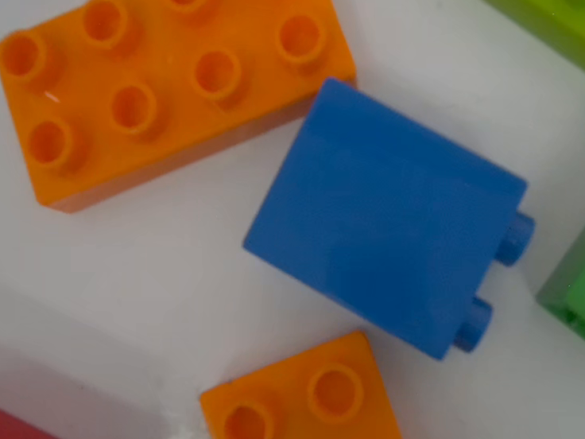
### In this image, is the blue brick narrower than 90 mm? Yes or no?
Yes.

